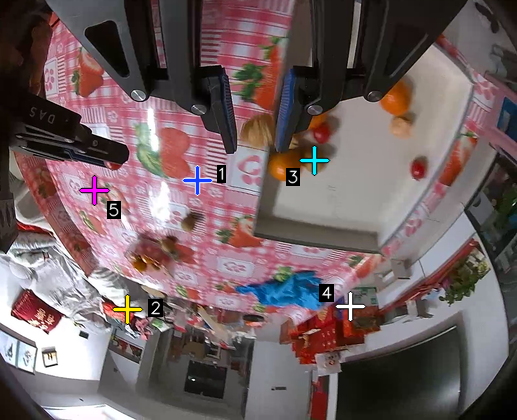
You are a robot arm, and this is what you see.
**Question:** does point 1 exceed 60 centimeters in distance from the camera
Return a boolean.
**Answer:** False

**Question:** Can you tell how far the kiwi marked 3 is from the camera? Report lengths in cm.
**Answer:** 19.4 centimeters.

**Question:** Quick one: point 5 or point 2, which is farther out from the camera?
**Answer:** Point 2.

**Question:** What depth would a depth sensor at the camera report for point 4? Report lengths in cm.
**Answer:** 148.0 centimeters.

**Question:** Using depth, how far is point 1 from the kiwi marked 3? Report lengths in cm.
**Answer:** 15.3 centimeters.

